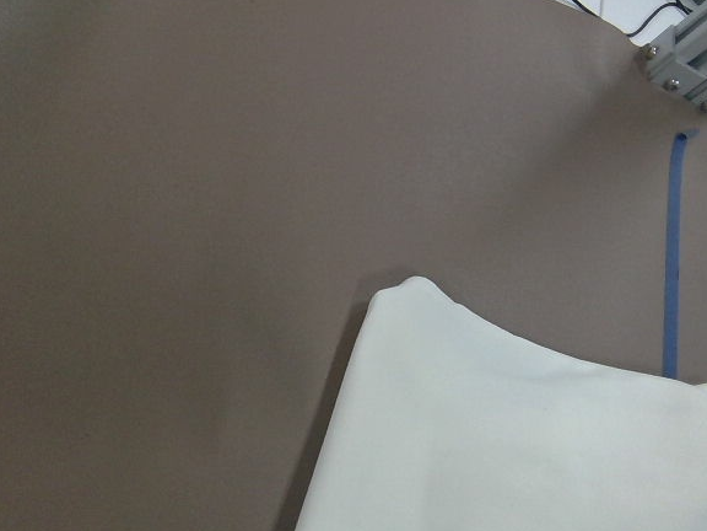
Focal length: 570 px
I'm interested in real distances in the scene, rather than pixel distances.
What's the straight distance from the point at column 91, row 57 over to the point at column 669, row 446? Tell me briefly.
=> 337 mm or so.
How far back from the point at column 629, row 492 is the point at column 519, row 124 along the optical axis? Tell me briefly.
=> That's about 58 mm.
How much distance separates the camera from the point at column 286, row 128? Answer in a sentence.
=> The camera is 278 mm from the point at column 286, row 128.
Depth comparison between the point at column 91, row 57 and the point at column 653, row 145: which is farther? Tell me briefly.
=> The more distant is the point at column 653, row 145.
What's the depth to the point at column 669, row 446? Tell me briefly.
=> 290 mm.
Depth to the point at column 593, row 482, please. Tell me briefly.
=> It's 269 mm away.
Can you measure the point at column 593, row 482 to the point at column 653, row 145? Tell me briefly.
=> Estimated: 220 mm.
